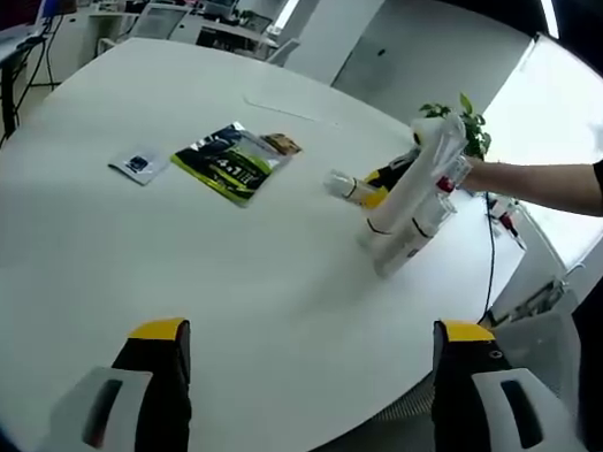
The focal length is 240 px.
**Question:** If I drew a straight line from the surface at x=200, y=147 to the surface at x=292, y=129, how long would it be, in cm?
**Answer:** I'd say 23.7 centimetres.

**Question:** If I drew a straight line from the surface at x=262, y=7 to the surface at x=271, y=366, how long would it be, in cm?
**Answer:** I'd say 644.4 centimetres.

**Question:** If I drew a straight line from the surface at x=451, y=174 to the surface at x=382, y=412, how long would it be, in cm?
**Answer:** I'd say 28.0 centimetres.

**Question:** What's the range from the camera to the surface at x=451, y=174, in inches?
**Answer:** It's 10.0 inches away.

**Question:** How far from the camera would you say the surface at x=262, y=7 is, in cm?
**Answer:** 390.6 centimetres from the camera.

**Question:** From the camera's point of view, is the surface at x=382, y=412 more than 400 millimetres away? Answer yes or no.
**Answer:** No

